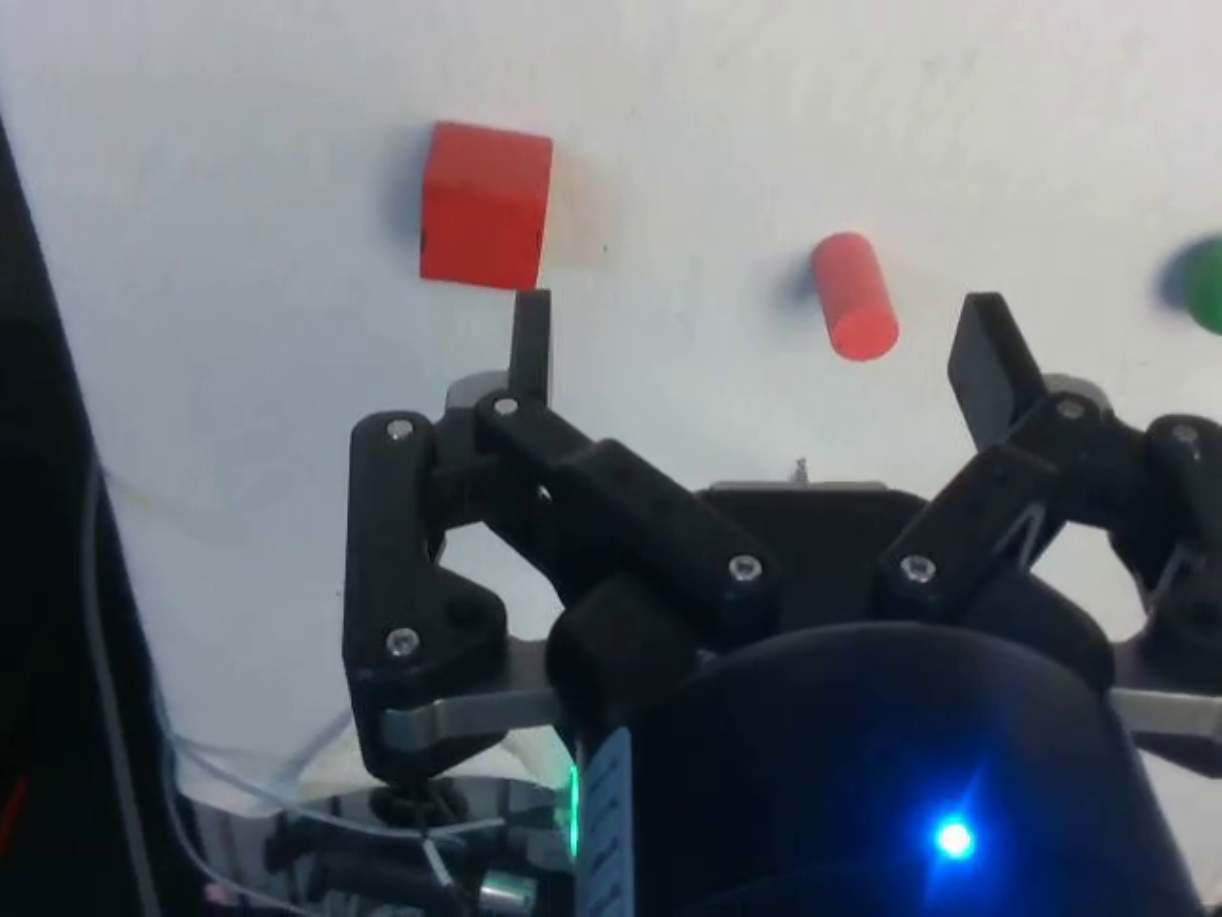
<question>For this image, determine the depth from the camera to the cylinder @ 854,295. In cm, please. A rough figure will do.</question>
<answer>About 50 cm.</answer>
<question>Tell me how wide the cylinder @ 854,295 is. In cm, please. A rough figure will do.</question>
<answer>Looks like 3 cm.</answer>
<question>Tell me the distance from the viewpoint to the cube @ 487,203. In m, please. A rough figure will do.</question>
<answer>Somewhere near 0.47 m.</answer>
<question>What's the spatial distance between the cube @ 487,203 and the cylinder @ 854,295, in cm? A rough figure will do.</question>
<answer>The distance is about 16 cm.</answer>
